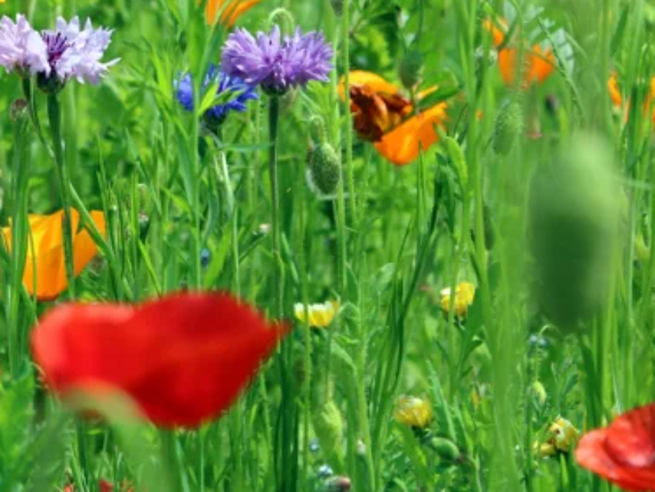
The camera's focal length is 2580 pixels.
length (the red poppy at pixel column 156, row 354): 5.4cm
